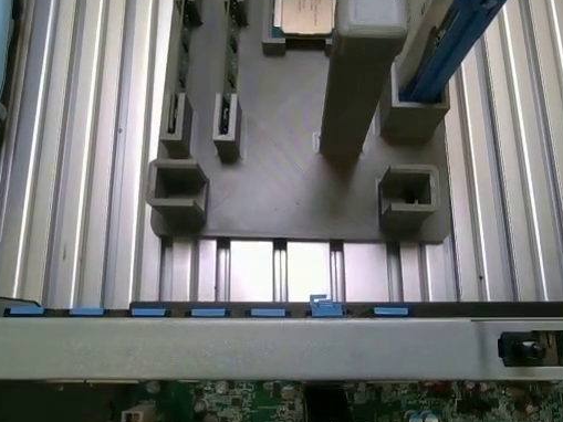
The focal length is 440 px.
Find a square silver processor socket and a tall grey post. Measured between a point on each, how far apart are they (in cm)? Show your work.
Square silver processor socket: at (305, 9), depth ≈ 32.5 cm
Tall grey post: at (372, 11), depth ≈ 17.8 cm
Gap across the image ≈ 8.2 cm
Depth gap = 32.5 - 17.8 = 14.7 cm
Total distance = √(gap across the image² + depth gap²) = √(8.2² + 14.7²) = 16.8 cm
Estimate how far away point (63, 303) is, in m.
0.295
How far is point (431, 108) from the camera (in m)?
0.283
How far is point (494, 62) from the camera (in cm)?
34.4
